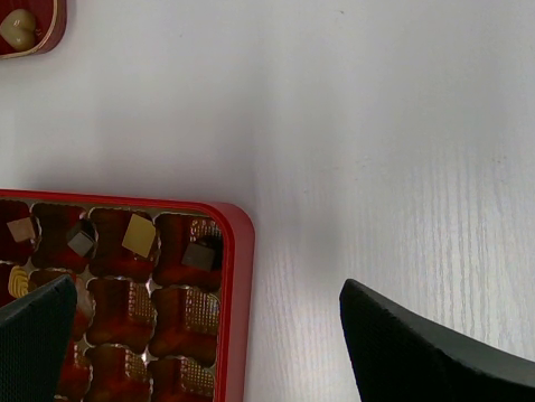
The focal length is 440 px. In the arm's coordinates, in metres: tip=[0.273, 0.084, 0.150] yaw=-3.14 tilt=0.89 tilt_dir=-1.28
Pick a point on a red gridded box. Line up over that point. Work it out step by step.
Red gridded box: pixel (235, 302)
Where the gripper would land: (279, 256)
Error right in the picture: about -0.017 m
Error up in the picture: about -0.024 m
Picture right, in the arm's axes = (cos(yaw), sin(yaw)) = (cos(-3.14), sin(-3.14)) = (-1.000, -0.002)
Picture up, in the arm's axes = (-sin(yaw), cos(yaw)) = (0.002, -1.000)
Move = error right * picture right + error up * picture up = -0.017 * (-1.000, -0.002) + (-0.024) * (0.002, -1.000) = (0.017, 0.024) m
Target = tip + move = (0.273, 0.084) + (0.017, 0.024) = (0.290, 0.108) m
Distance to move = sqrt(0.017^2 + 0.024^2) = 0.029 m
Lined up before the move (within 0.02 m)? 0.029 >= 0.02, so no
